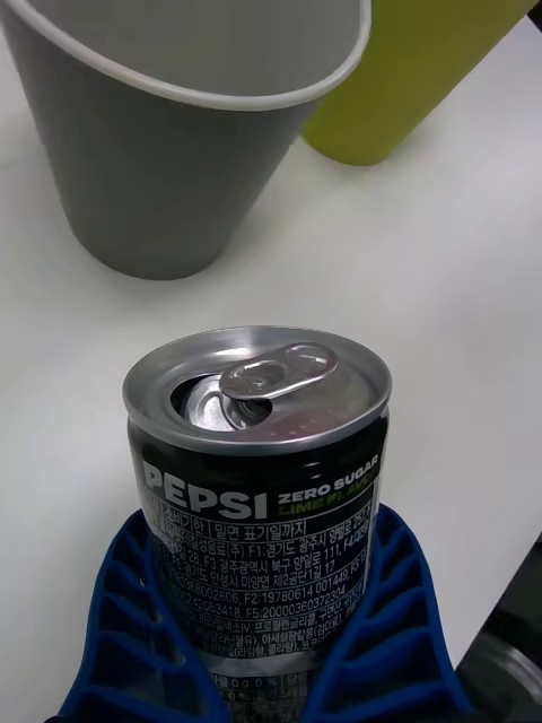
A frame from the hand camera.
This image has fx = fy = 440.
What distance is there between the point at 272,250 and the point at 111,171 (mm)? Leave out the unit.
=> 222
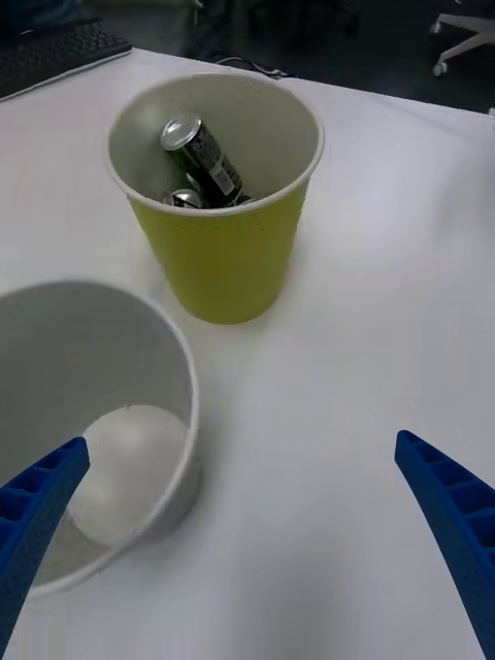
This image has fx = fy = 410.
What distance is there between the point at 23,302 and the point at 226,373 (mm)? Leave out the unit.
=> 257
